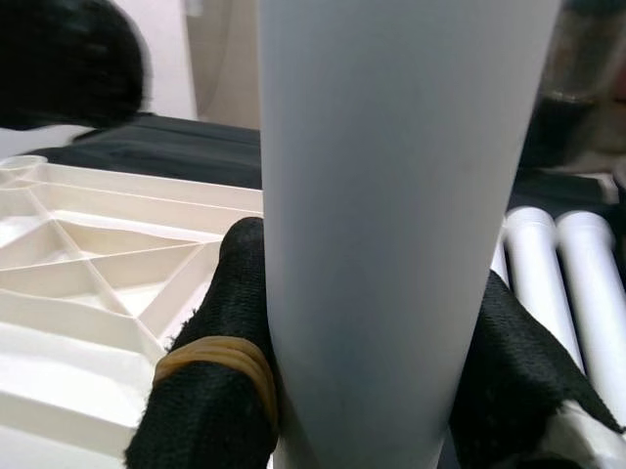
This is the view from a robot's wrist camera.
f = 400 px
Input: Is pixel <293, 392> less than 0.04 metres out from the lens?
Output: No.
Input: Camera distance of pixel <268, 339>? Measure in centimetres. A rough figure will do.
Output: Somewhere near 6 centimetres.
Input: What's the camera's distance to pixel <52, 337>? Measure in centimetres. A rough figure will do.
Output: 29 centimetres, roughly.
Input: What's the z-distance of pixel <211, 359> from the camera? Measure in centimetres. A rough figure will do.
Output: Close to 6 centimetres.
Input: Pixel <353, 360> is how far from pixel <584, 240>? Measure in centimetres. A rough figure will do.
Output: I get 46 centimetres.
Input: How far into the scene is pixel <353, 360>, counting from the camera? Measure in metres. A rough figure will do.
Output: The camera is 0.05 metres from pixel <353, 360>.
